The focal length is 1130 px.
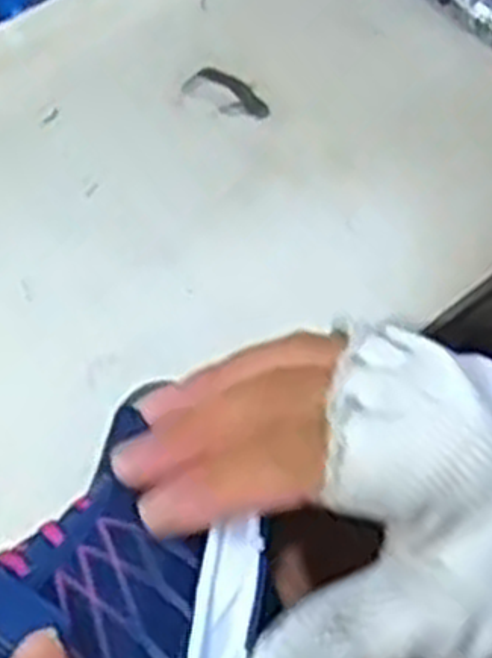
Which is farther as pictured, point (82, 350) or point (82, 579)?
point (82, 350)

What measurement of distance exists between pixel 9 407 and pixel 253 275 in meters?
0.109

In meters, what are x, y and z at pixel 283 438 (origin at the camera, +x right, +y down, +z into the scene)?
(0.011, 0.031, 0.331)

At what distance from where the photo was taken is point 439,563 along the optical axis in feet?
1.079

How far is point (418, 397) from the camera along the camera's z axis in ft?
1.096

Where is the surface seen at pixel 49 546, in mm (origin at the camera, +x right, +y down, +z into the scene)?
(-58, 63, 348)

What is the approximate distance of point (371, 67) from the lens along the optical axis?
0.496 metres

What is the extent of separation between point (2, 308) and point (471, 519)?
21.3 cm

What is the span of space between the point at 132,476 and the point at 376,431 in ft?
0.247

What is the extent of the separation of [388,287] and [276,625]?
172 mm

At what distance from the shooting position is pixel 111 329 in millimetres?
453

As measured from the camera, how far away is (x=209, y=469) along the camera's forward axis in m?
0.334

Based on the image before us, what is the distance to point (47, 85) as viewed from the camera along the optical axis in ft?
1.591

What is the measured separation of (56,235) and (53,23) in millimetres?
104

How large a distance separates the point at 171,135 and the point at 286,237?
67 millimetres

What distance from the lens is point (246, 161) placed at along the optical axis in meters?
0.480

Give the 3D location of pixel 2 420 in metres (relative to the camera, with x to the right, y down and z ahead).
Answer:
(-0.093, 0.034, 0.440)

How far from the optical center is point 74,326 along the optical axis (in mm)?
452

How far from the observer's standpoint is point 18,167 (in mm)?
471

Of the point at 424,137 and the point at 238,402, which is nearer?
the point at 238,402

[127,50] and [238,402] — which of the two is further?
[127,50]
